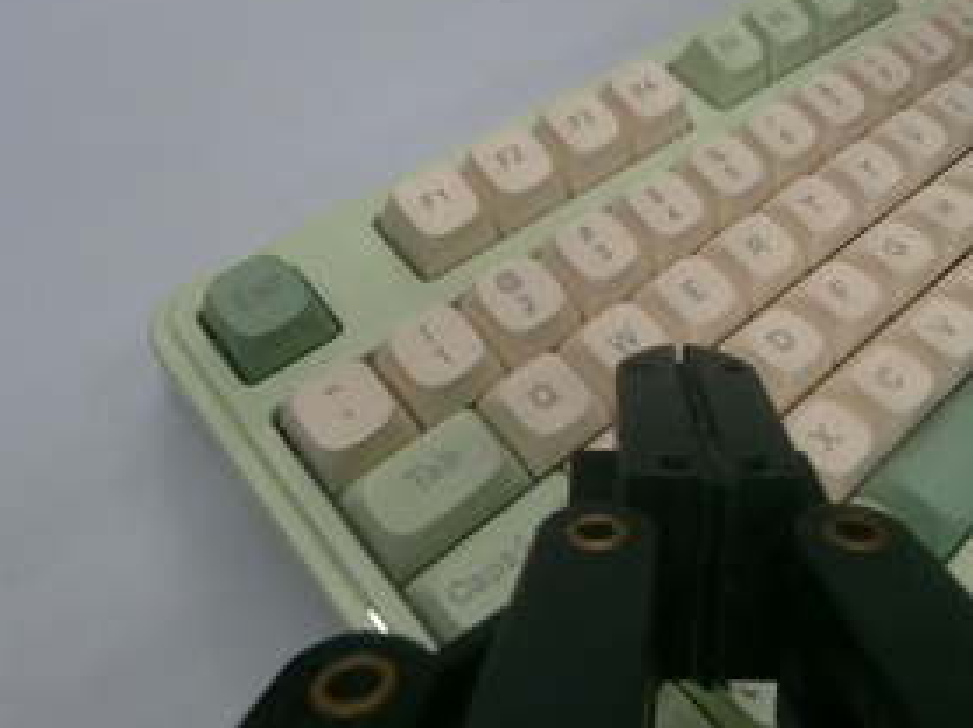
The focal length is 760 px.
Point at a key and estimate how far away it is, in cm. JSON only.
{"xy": [453, 477], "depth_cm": 12.5}
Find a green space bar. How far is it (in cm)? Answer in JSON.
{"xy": [939, 481], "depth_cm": 13.3}
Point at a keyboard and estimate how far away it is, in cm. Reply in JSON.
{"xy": [869, 194], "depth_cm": 16.9}
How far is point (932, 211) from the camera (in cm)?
16.8
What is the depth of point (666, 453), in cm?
7.8
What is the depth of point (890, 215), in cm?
17.0
